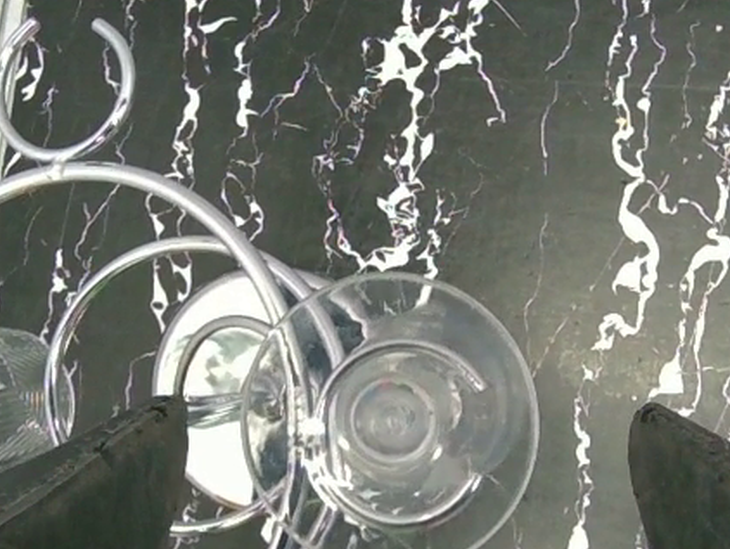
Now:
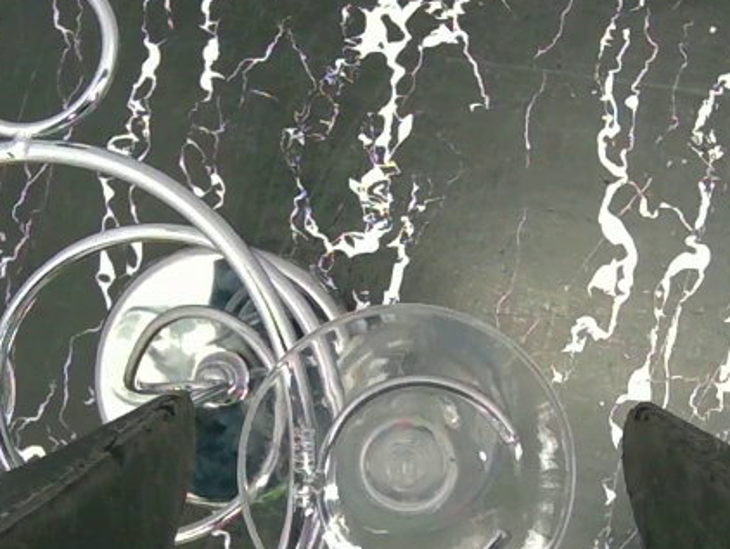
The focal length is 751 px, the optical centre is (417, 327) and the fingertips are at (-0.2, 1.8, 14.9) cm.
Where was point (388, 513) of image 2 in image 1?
[374, 462]
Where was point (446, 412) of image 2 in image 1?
[425, 371]
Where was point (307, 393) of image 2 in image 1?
[300, 357]
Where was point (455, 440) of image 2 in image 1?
[434, 397]
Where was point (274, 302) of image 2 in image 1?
[267, 280]
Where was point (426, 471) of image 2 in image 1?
[409, 426]
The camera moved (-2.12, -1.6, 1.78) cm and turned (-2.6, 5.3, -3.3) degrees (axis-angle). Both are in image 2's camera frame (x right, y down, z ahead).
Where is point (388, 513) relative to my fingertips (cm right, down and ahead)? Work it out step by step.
Match in image 1: (374, 462)
Lens distortion: small
With the camera's turn undone = (374, 462) rotated by (2.6, -5.3, 3.3) degrees = (298, 424)
Parallax in x = 298 - 388 = -90 px
Pixels from centre = 298 - 417 = -119 px
Depth = (focal length * move right - pixels from centre * move ahead) / parallax = (751 * (-2.12) - (-119) * 1.78) / (-90) = (-1592.12 - (-211.82)) / (-90) = -1380.3 / (-90) = 15.3 cm
Right of the camera = (x - centre x) * depth / focal length = (388 - 417) * 15.3 / 751 = -0.6 cm
Down from the camera = (y - centre y) * depth / focal length = (513 - 327) * 15.3 / 751 = 3.8 cm
Offset = (right, down, depth) - fingertips = (-0.6, 3.8, 15.3) - (-0.2, 1.8, 14.9) = (-0.4, 2.0, 0.4) cm
Between the fingers? maybe
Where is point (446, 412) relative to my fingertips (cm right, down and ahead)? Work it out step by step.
Match in image 1: (425, 371)
Lens distortion: small
With the camera's turn undone = (425, 371) rotated by (2.6, -5.3, 3.3) degrees = (354, 335)
Parallax in x = 354 - 446 = -92 px
Pixels from centre = 354 - 417 = -63 px
Depth = (focal length * move right - pixels from centre * move ahead) / parallax = (751 * (-2.12) - (-63) * 1.78) / (-92) = (-1592.12 - (-112.14)) / (-92) = -1479.98 / (-92) = 16.1 cm
Right of the camera = (x - centre x) * depth / focal length = (446 - 417) * 16.1 / 751 = 0.6 cm
Down from the camera = (y - centre y) * depth / focal length = (412 - 327) * 16.1 / 751 = 1.8 cm
Offset = (right, down, depth) - fingertips = (0.6, 1.8, 16.1) - (-0.2, 1.8, 14.9) = (0.8, 0.0, 1.2) cm
Between the fingers? maybe
